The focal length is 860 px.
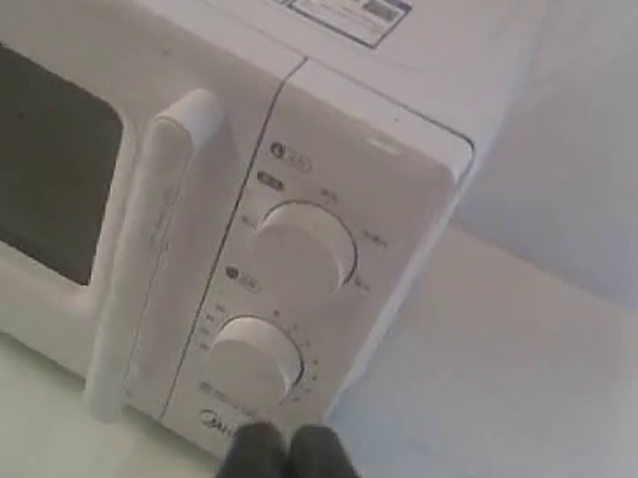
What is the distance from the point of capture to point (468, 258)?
2.645 ft

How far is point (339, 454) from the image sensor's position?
10.4 cm

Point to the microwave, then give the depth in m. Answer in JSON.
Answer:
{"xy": [160, 142], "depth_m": 0.354}

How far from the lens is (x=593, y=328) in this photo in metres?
0.781

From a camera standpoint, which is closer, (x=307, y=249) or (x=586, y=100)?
(x=307, y=249)

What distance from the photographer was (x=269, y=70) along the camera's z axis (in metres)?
0.355

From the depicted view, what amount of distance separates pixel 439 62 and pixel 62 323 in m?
0.262

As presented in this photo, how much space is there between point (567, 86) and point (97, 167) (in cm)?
49.6

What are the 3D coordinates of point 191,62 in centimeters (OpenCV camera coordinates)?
(-5.4, -7.4, 36.4)

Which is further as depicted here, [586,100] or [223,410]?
[586,100]

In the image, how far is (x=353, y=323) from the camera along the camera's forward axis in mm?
413

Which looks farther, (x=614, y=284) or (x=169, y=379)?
(x=614, y=284)

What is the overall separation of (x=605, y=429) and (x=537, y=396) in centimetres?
5.6

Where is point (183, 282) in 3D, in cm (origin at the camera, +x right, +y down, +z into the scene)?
(-7.0, 2.2, 43.9)

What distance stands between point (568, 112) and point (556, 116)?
0.038ft

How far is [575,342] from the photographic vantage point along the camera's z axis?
0.758 m

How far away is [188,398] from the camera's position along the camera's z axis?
0.494 meters

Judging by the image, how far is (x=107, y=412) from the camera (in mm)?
472
